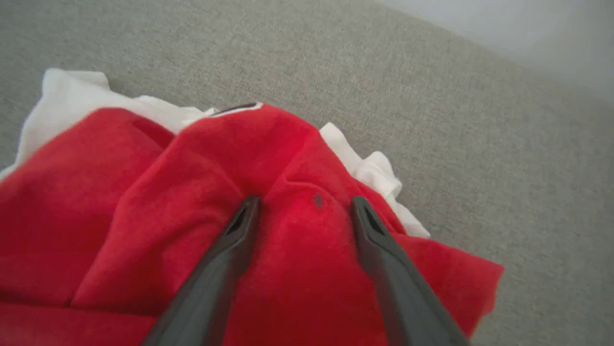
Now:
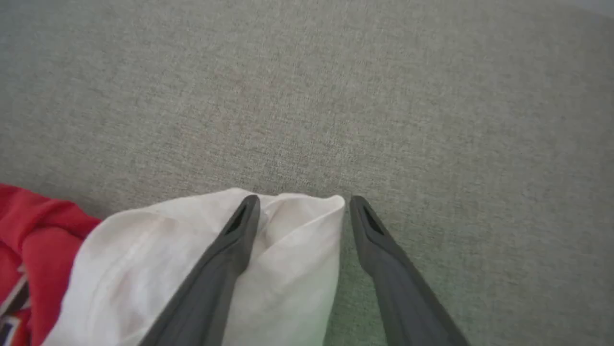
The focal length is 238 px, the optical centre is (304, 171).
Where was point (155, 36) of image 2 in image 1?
[215, 95]
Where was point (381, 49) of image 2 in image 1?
[428, 143]
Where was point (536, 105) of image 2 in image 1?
[557, 218]
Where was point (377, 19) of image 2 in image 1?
[426, 108]
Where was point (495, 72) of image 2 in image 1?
[526, 180]
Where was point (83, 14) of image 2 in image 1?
[141, 53]
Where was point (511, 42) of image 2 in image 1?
[544, 147]
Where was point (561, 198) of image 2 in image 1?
[563, 312]
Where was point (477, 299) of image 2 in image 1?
out of view
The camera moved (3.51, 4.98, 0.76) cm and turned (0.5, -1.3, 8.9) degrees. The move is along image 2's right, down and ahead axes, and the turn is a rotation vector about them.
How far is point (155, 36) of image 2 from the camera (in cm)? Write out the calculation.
Same point in image 1: (215, 95)
Lens distortion: small
Without the rotation = (215, 95) rotated by (-0.5, 1.3, -8.9) degrees = (211, 112)
Parallax in y = 112 - 36 = 76 px
Pixels from centre = 112 - 171 = -59 px
Depth = (focal length · move down - pixels from centre · move ahead) / parallax = (238 · 4.98 - (-59) · 0.76) / 76 = (1185.24 - (-44.84)) / 76 = 1230.08 / 76 = 16.2 cm
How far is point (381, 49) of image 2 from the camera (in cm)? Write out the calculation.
Same point in image 1: (428, 143)
Lens distortion: small
Without the rotation = (428, 143) rotated by (-0.5, 1.3, -8.9) degrees = (429, 125)
Parallax in y = 125 - 49 = 76 px
Pixels from centre = 125 - 171 = -46 px
Depth = (focal length · move down - pixels from centre · move ahead) / parallax = (238 · 4.98 - (-46) · 0.76) / 76 = (1185.24 - (-34.96)) / 76 = 1220.2 / 76 = 16.1 cm
